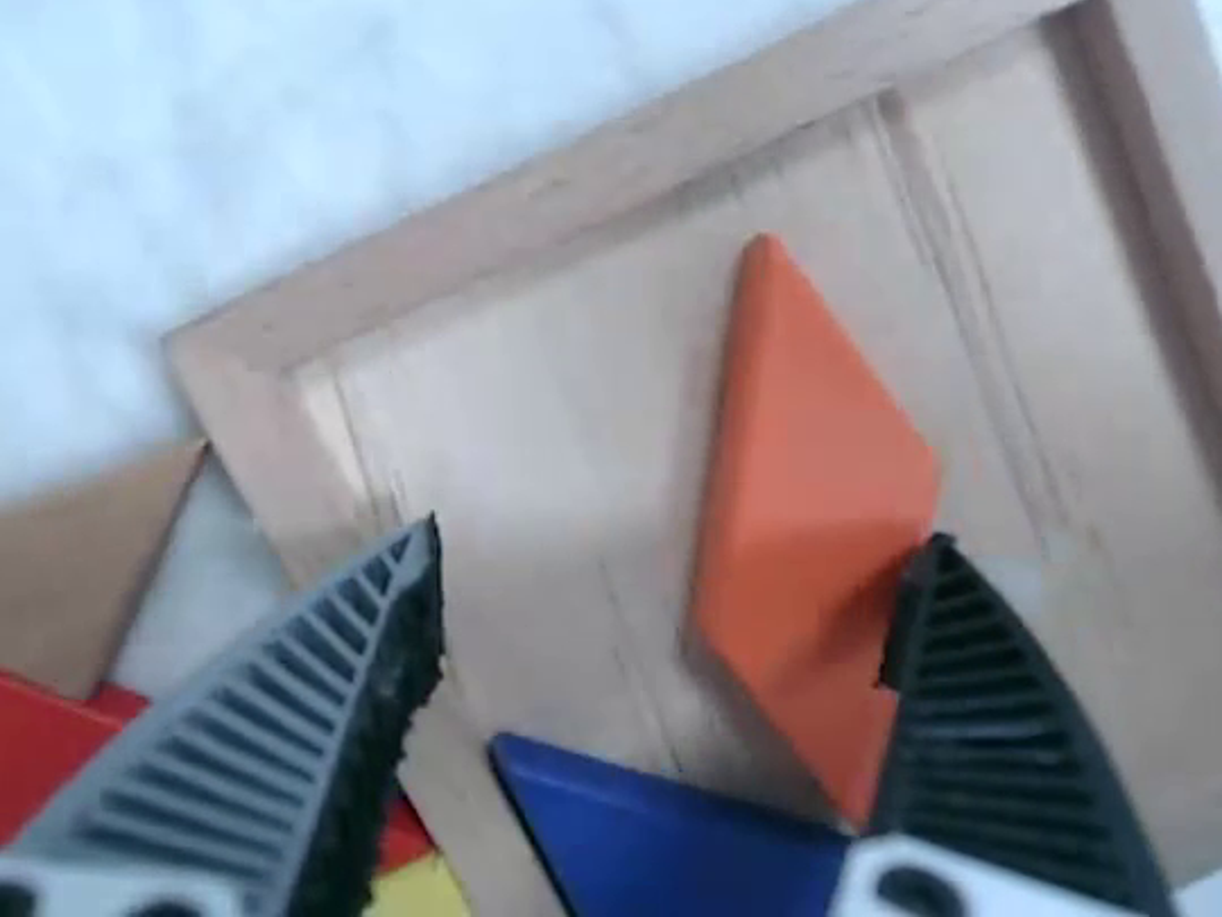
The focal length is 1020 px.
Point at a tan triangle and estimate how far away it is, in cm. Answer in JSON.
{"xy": [26, 564], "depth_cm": 12.1}
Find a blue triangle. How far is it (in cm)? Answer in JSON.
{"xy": [646, 827], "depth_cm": 13.1}
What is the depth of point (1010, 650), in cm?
10.0
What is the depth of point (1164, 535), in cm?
13.5
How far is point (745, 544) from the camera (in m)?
0.126
